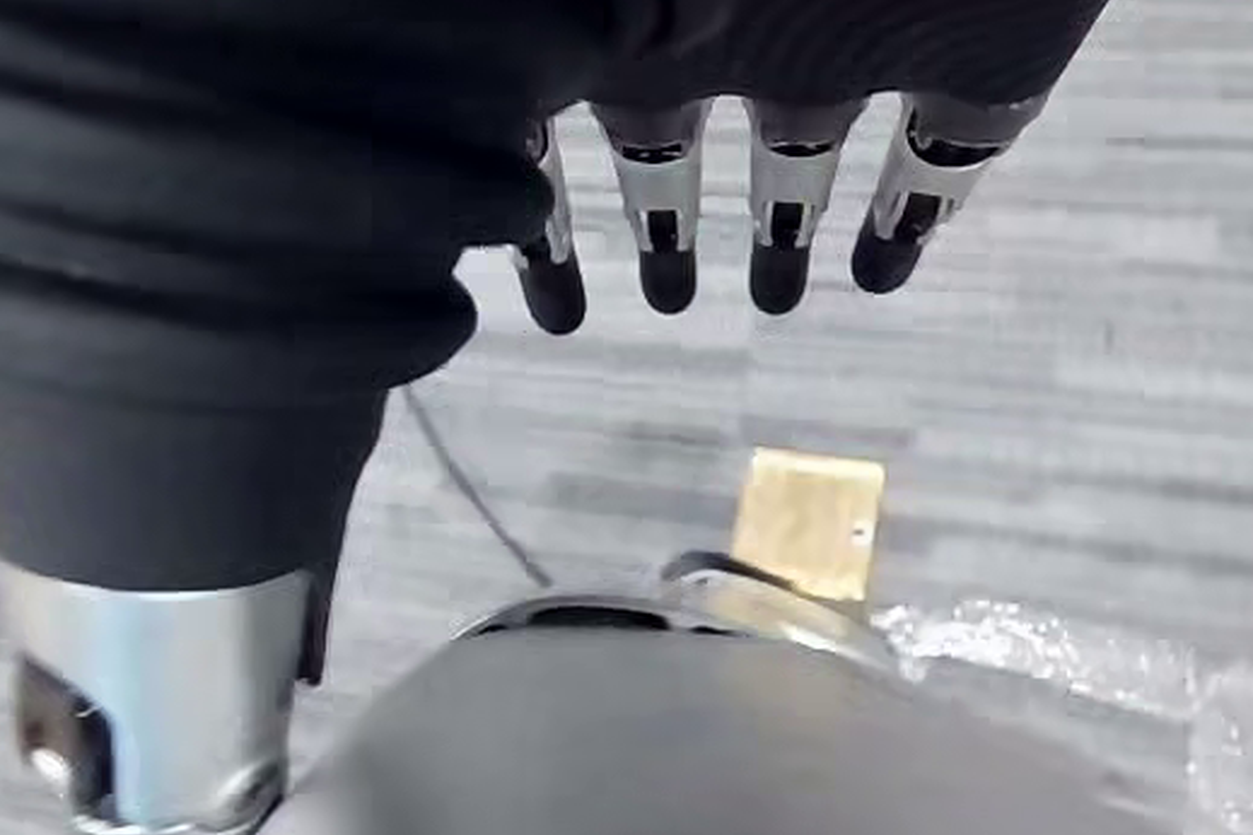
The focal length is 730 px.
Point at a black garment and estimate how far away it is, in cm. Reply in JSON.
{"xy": [223, 102], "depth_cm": 5.5}
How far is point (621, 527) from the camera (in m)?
0.658
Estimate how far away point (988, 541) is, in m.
0.586
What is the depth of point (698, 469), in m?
0.651
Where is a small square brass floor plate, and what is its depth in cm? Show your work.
Location: (807, 520)
Edges: (739, 513), (875, 534)
Size in the image = sqrt((875 - 739)^2 + (534 - 513)^2) = 138 px
True size ≈ 11.4 cm
Depth = focal length * true size / size in the image = 730 * 11.4 / 138 = 60.3 cm
